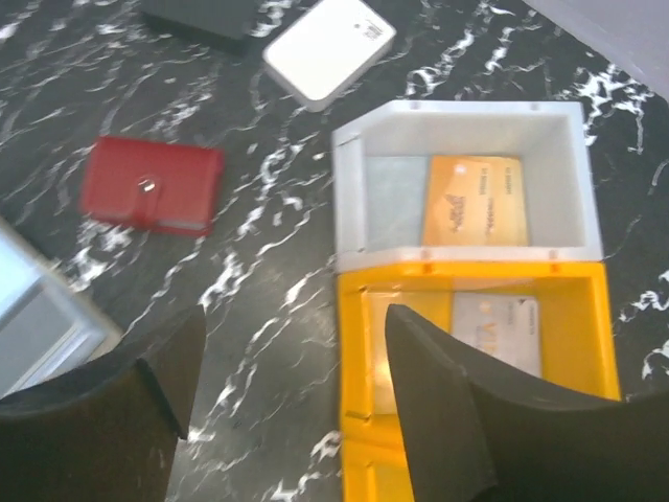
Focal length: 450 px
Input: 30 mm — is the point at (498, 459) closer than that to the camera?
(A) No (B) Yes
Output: A
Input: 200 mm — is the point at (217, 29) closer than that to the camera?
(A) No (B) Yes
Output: A
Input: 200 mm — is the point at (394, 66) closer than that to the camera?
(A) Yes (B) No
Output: B
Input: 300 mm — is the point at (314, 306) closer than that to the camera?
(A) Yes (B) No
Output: B
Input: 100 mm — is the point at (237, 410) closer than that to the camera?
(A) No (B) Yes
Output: A
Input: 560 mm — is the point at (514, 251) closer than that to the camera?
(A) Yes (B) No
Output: A
